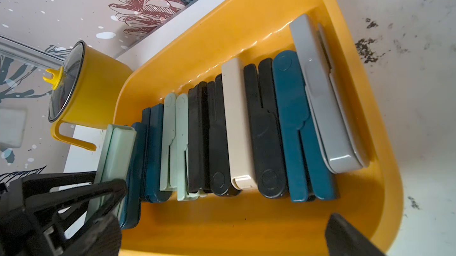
**Question:** In this image, is the yellow pot at (88,82) less than 20 centimetres from the tips of the fingers? Yes or no?
**Answer:** No.

